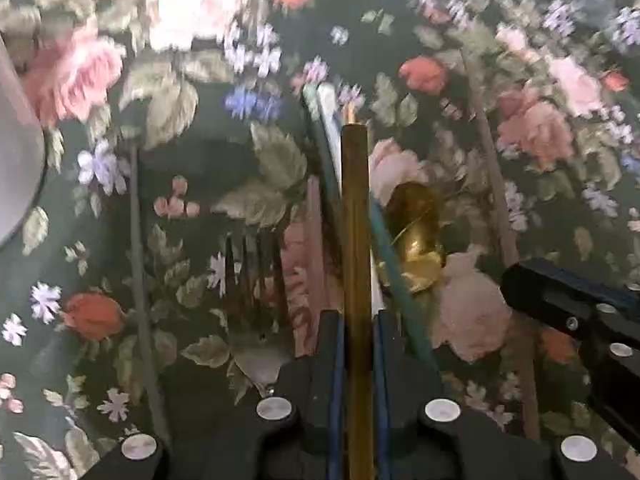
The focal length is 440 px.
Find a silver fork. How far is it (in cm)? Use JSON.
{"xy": [262, 348], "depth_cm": 15.9}
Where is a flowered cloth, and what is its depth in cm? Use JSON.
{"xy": [167, 16], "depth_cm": 19.6}
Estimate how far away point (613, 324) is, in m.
0.110
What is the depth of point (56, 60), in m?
0.168
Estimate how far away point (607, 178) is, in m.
0.253
